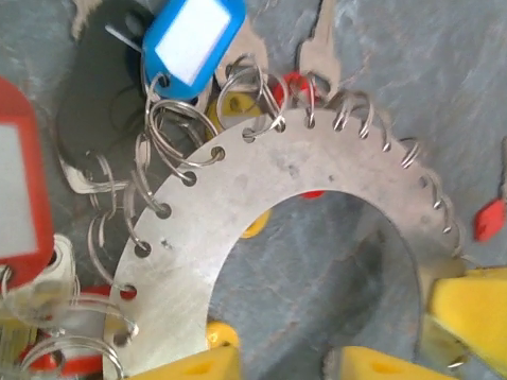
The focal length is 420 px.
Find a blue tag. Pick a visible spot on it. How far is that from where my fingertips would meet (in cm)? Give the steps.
Where the fingertips would meet: pixel (289, 365), depth ≈ 9.4 cm
Blue tag: pixel (189, 37), depth ≈ 12.1 cm
Forward = object depth - fingertip depth = 12.1 - 9.4 = 2.7 cm
Right of the fingertips ≈ -2.9 cm
Down from the fingertips ≈ -8.5 cm
Distance = √(forward² + right² + down²) = √(2.7² + (-2.9)² + (-8.5)²) = 9.4 cm
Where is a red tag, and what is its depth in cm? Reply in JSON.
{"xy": [491, 218], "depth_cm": 29.5}
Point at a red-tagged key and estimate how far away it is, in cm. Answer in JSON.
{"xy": [0, 214], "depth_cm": 9.2}
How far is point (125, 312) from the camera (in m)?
0.112
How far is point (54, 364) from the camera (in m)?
0.105
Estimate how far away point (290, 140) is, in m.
0.133
